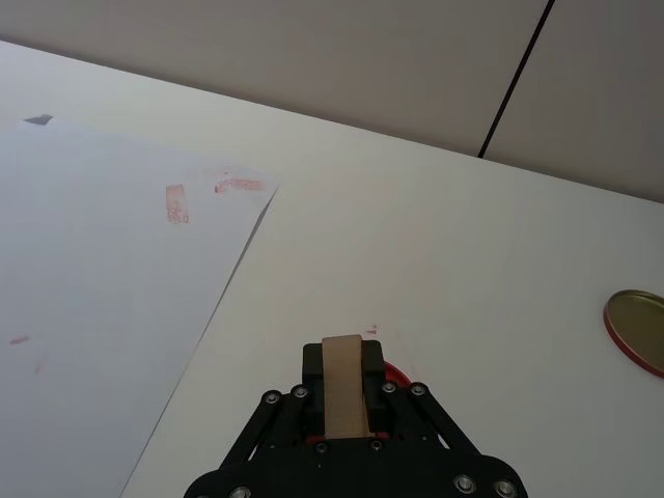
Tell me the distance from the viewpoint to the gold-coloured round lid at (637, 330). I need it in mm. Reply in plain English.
269 millimeters or so.

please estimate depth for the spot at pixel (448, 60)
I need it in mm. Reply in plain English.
Around 365 millimeters.

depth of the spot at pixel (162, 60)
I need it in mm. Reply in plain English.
It's about 411 millimeters away.

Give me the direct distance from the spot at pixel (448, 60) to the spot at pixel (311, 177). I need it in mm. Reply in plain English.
Close to 169 millimeters.

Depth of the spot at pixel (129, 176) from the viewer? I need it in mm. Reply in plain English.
That's 295 millimeters.

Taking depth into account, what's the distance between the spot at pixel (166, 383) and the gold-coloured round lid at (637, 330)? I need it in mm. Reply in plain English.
It's about 294 millimeters.

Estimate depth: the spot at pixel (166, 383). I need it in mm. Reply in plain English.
Roughly 203 millimeters.

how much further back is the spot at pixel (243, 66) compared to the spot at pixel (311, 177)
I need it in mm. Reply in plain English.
About 73 millimeters.

